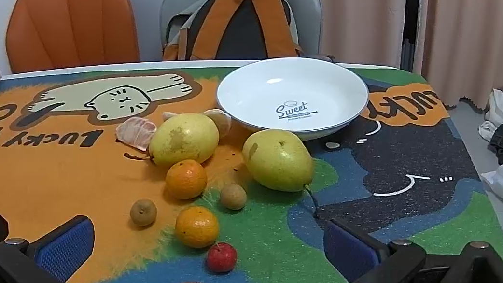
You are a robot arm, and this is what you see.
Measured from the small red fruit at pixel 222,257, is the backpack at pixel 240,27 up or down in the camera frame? up
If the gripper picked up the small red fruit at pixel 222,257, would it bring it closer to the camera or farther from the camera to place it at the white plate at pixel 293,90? farther
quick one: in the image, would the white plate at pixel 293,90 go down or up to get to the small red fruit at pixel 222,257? down
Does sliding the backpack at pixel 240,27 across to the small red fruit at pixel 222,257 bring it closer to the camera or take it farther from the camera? closer
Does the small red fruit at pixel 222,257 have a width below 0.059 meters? yes
